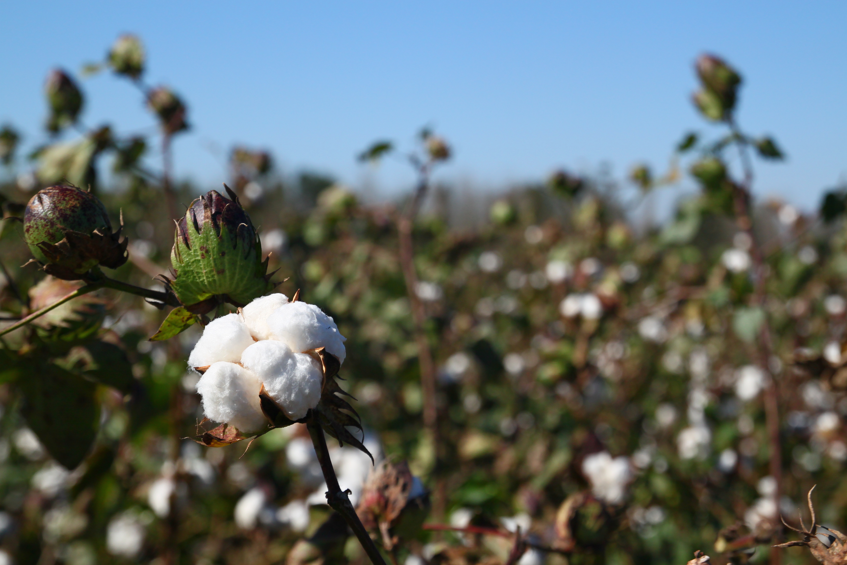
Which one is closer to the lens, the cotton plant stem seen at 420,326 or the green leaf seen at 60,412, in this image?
green leaf
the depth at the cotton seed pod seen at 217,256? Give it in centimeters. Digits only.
31.5
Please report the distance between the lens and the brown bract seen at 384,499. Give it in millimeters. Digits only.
403
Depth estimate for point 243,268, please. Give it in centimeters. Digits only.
31.9
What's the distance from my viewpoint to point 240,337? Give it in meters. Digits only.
0.294
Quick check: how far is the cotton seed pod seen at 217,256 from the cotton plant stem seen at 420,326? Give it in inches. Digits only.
22.7
